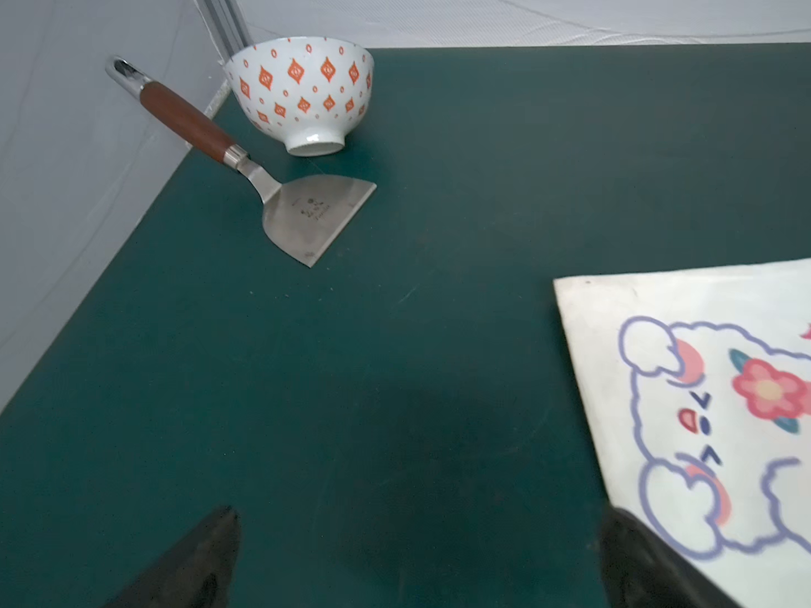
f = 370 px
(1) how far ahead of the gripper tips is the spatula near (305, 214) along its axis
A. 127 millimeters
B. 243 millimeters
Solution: B
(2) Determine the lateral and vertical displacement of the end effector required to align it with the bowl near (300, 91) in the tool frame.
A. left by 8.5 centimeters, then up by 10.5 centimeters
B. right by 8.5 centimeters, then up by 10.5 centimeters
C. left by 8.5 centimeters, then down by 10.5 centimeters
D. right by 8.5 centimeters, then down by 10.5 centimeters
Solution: A
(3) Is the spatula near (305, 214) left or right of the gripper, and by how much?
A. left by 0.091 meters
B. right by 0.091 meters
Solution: A
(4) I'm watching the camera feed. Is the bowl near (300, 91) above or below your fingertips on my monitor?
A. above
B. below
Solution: A
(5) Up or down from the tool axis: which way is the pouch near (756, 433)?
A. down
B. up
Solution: A
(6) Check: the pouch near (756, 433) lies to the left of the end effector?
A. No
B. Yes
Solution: A
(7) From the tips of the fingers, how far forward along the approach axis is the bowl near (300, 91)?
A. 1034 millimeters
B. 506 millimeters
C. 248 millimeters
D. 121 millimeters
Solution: C
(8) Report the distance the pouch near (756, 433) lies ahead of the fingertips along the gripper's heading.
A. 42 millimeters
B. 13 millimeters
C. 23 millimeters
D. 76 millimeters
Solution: D
